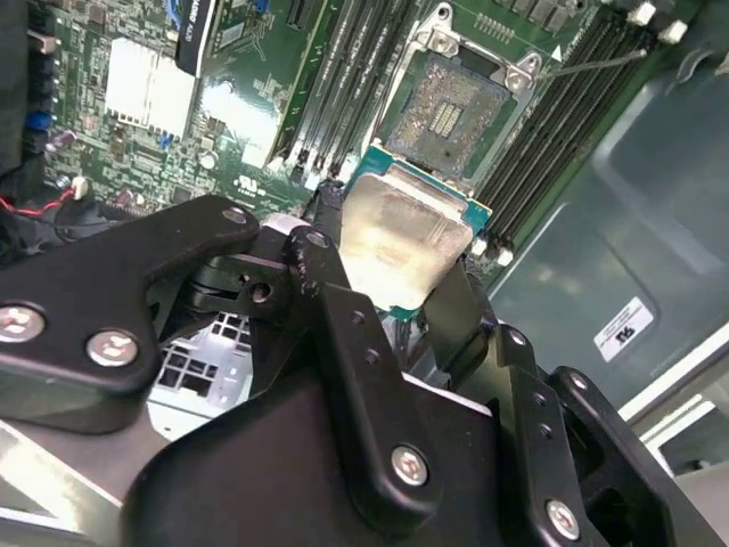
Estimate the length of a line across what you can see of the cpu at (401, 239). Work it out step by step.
Actual size ≈ 4.1 cm
Endpoints: (342, 206), (450, 267)
Size in pixels = sqrt((450 - 342)^2 + (267 - 206)^2) = 124 px
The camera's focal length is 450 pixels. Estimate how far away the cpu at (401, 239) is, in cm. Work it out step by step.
Depth = focal length * actual size / size in pixels = 450 * 4.1 / 124 = 14.9 cm
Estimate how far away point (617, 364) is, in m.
0.204
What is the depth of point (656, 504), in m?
0.083
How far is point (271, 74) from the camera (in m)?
0.249
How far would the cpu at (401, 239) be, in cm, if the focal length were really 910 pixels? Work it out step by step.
Depth = focal length * actual size / size in pixels = 910 * 4.1 / 124 = 30.1 cm
